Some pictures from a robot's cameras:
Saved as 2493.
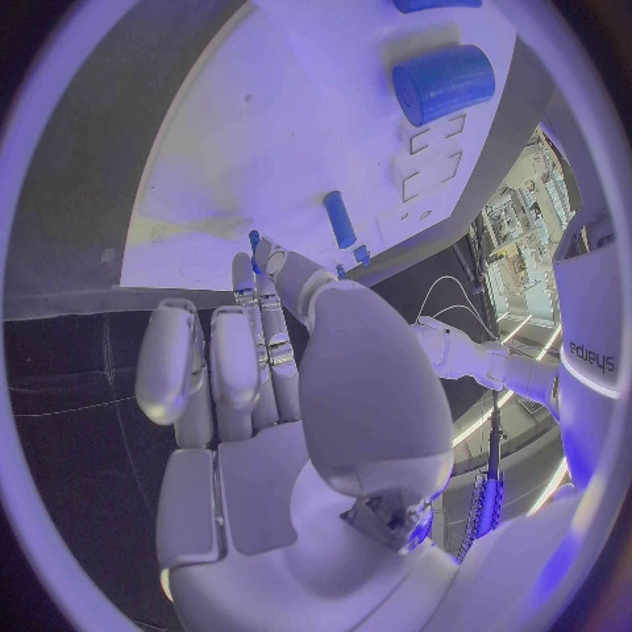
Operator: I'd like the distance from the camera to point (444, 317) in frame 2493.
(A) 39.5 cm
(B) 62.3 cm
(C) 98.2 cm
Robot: B
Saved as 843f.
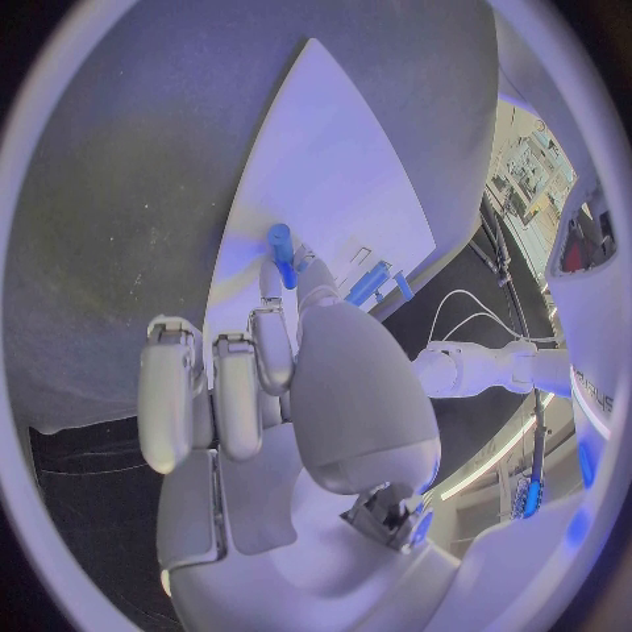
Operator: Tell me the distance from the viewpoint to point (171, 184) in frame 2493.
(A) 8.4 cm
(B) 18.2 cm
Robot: A
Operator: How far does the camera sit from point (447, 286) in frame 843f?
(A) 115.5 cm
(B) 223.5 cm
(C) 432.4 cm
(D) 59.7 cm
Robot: D
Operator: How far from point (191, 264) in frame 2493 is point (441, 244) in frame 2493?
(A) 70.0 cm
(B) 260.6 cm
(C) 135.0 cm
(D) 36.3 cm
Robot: A
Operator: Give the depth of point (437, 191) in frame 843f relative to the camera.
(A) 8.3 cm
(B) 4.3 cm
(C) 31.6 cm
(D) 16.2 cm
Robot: D
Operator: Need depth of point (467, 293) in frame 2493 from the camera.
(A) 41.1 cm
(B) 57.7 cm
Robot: B
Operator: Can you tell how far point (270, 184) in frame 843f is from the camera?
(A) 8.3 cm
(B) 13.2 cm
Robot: A
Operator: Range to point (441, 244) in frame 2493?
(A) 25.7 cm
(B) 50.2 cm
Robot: B
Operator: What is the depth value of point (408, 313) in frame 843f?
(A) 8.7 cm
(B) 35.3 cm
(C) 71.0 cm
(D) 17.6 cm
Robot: C
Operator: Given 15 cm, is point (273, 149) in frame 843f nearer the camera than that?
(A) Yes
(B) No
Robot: A
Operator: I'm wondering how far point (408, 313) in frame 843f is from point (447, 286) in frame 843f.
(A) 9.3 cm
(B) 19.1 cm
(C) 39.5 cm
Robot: B
